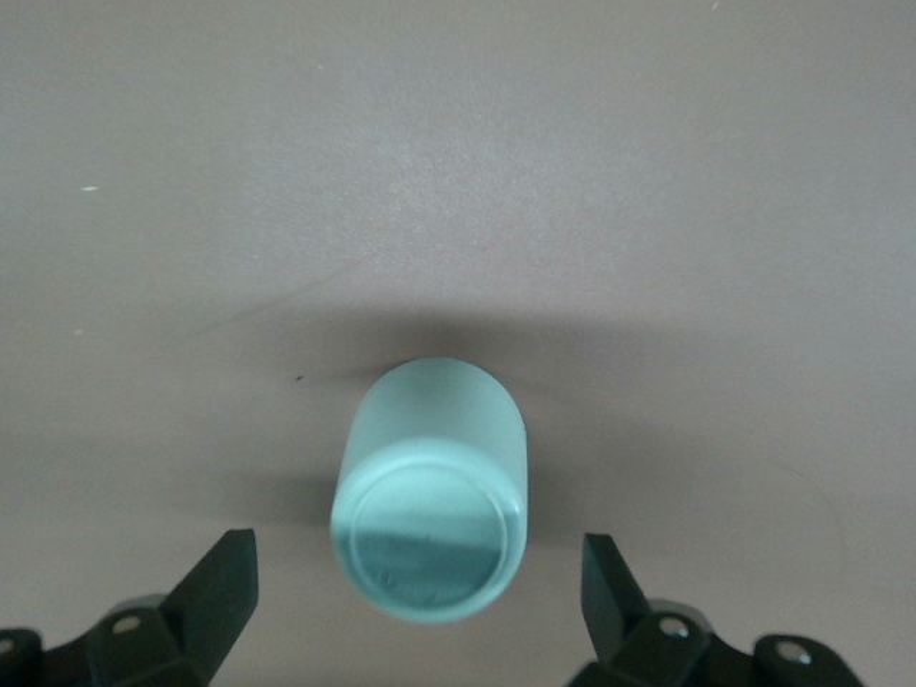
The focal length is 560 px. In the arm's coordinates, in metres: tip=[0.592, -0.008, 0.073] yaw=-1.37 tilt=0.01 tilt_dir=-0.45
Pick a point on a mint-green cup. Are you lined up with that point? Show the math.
Mint-green cup: at (431, 500)
Spot straight below the gripper: (425, 547)
Error right in the picture: about 0.003 m
Error up in the picture: about 0.020 m
Picture right, in the arm's axes = (cos(yaw), sin(yaw)) = (cos(-1.37), sin(-1.37)) = (0.199, -0.980)
Picture up, in the arm's axes = (-sin(yaw), cos(yaw)) = (0.980, 0.199)
Move = error right * picture right + error up * picture up = 0.003 * (0.199, -0.980) + 0.020 * (0.980, 0.199) = (0.020, 0.001) m
New position = tip + move = (0.592, -0.008) + (0.020, 0.001) = (0.612, -0.007) m
Distance to move = sqrt(0.020^2 + 0.001^2) = 0.02002 m
Lined up (within 0.02 m)? 0.02002 >= 0.02, so no
